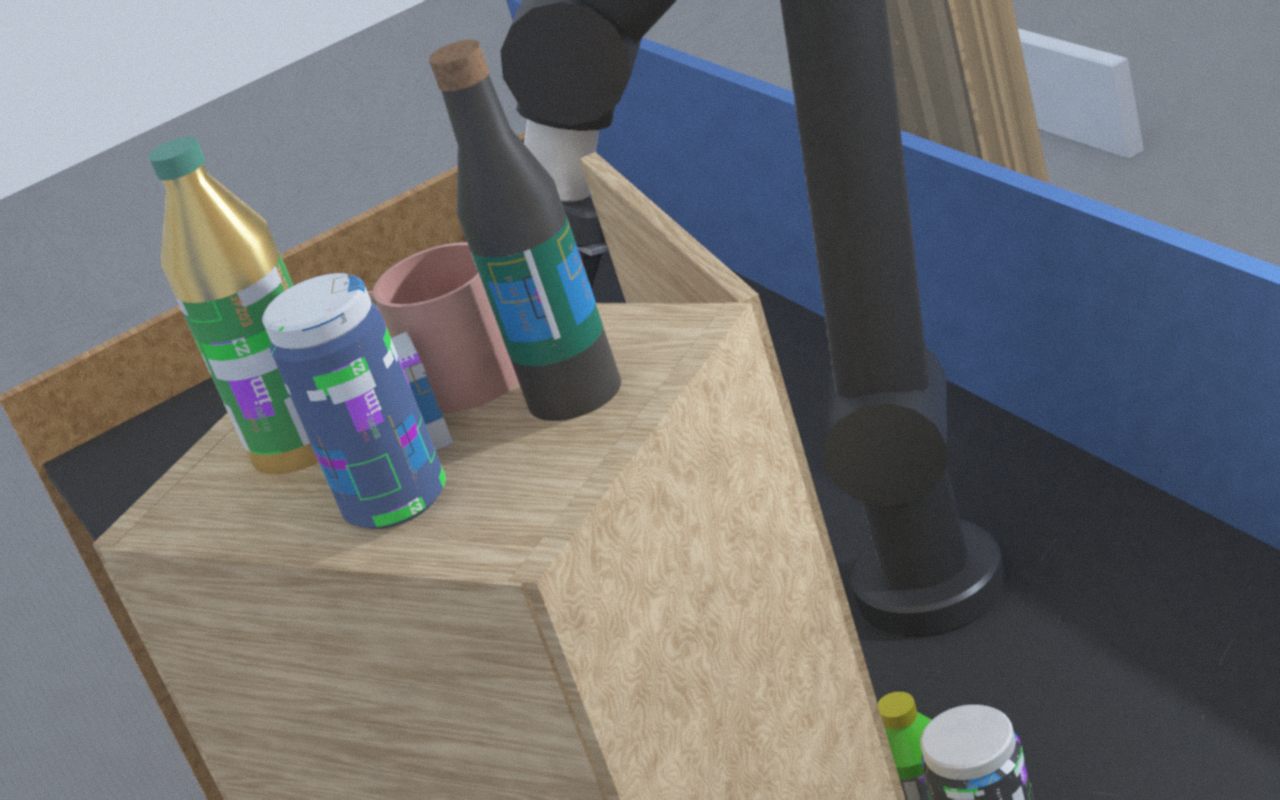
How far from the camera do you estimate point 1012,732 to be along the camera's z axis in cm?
154.5

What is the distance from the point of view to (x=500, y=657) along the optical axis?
1145 mm

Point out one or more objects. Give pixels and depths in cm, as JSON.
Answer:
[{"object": "mug", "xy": [447, 325], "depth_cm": 125.3}]

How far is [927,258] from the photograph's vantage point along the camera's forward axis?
2.175m

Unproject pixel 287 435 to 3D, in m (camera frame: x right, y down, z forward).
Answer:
(-0.217, 0.022, 1.265)

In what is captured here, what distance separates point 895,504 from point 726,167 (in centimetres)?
76.9

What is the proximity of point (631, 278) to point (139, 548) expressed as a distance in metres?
0.477

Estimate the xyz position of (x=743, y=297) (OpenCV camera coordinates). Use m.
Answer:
(0.066, -0.065, 1.305)

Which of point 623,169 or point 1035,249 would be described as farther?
point 623,169

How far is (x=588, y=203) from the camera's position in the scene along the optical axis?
1793 mm

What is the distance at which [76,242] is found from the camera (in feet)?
17.177

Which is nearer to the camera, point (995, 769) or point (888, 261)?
point (995, 769)

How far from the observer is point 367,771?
1273mm

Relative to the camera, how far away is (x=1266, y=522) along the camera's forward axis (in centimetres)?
186.5

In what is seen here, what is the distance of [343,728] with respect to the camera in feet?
4.124

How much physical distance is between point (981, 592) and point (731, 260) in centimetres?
83.5

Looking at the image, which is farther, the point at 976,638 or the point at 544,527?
the point at 976,638

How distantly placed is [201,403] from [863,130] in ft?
4.392
